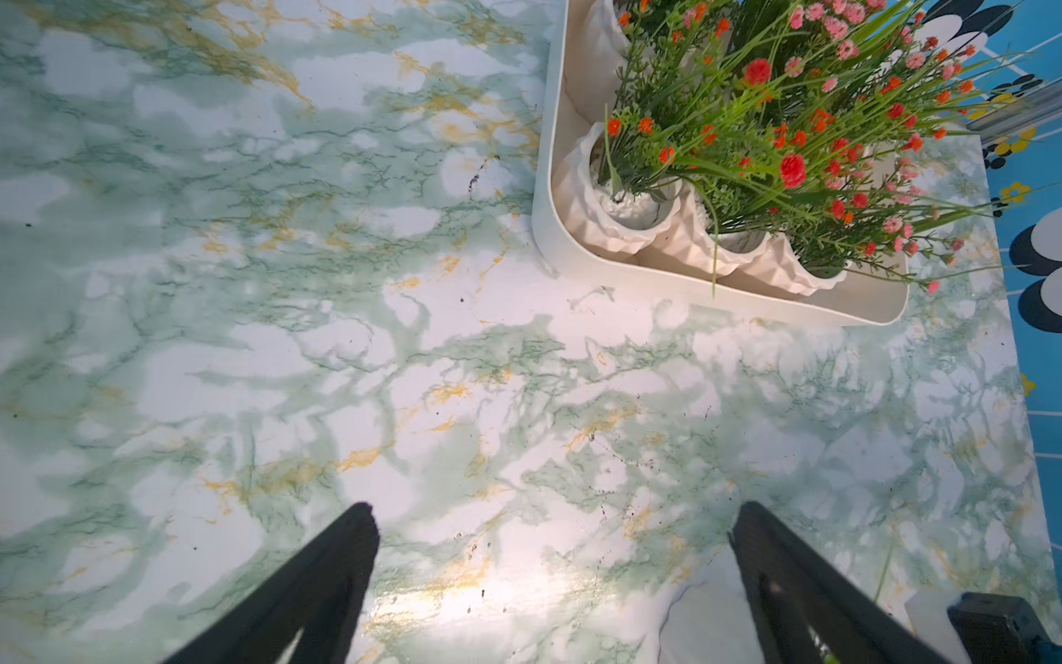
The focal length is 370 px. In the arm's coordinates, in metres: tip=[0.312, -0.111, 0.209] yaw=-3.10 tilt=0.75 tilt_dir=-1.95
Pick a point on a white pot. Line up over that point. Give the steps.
White pot: at (614, 240)
Spot straight below the gripper: (456, 438)
Error right in the picture ≈ 0.095 m
Error up in the picture ≈ 0.129 m
Picture right, in the arm's axes = (cos(yaw), sin(yaw)) = (cos(-3.10), sin(-3.10)) = (-0.999, -0.042)
Picture up, in the arm's axes = (-sin(yaw), cos(yaw)) = (0.042, -0.999)
Move = error right × picture right + error up × picture up = 0.095 × (-0.999, -0.042) + 0.129 × (0.042, -0.999) = (-0.089, -0.133) m
New position = tip + move = (0.312, -0.111) + (-0.089, -0.133) = (0.223, -0.244) m
Distance to move = √((-0.089)² + (-0.133)²) = 0.160 m
Lined up before moving (within 0.02 m)? 0.160 ≥ 0.02, so no
